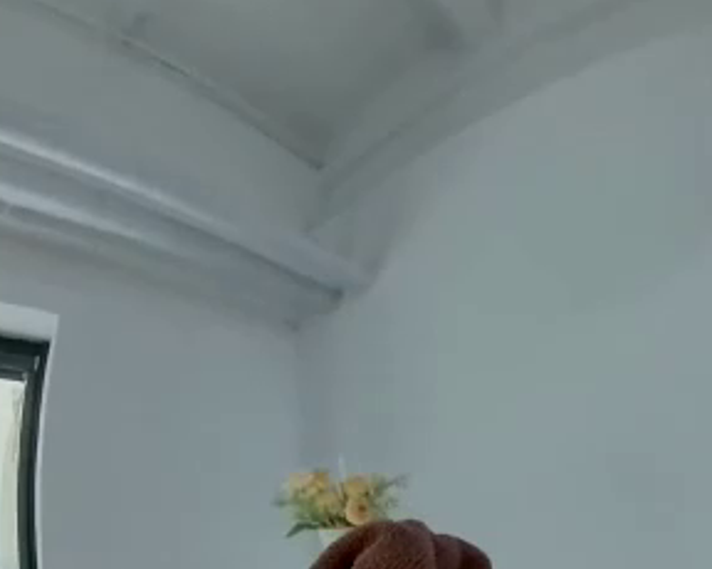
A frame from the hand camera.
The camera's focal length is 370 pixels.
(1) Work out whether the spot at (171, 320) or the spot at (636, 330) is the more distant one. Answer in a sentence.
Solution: That would be the spot at (171, 320).
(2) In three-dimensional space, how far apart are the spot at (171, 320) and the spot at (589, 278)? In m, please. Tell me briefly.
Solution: About 1.50 m apart.
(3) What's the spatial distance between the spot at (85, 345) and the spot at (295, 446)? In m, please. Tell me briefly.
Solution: approx 0.97 m
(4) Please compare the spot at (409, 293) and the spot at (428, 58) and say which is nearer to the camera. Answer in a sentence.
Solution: The spot at (409, 293) is nearer.
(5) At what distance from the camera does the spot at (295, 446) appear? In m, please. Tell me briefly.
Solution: Looks like 1.60 m.
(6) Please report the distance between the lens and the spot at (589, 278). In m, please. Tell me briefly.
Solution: 0.99 m.
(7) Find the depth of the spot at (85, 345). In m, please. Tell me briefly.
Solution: Depth: 1.16 m.
